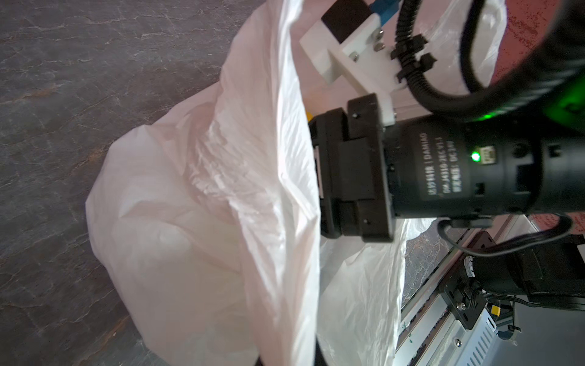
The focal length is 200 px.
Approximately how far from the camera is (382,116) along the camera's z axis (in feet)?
0.344

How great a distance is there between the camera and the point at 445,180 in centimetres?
9.7

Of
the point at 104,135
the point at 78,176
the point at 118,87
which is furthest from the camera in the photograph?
the point at 118,87

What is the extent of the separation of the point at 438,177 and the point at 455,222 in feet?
0.094

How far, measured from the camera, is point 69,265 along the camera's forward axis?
202mm

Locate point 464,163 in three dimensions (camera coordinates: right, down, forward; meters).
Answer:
(0.080, -0.008, 0.095)

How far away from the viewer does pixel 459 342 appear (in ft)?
1.043

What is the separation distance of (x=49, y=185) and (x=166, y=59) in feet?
0.735

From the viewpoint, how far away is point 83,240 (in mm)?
213

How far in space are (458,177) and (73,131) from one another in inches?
14.81

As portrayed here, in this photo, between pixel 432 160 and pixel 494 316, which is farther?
pixel 494 316

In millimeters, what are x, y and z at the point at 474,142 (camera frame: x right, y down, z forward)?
(85, -17, 94)

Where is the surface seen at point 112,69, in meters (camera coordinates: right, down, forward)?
(-0.254, -0.149, 0.293)

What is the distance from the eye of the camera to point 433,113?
106mm

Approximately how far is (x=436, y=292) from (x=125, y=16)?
668 millimetres

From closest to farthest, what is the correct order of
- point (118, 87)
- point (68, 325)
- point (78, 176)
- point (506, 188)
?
point (506, 188) → point (68, 325) → point (78, 176) → point (118, 87)

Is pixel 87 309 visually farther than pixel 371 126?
Yes

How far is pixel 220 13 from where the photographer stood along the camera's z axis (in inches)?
16.38

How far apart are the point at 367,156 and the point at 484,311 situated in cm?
46.2

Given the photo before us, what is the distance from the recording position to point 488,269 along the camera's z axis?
33.1cm

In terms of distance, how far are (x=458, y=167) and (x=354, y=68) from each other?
0.241 ft

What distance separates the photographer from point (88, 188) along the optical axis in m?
0.231

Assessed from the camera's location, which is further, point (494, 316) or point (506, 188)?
point (494, 316)
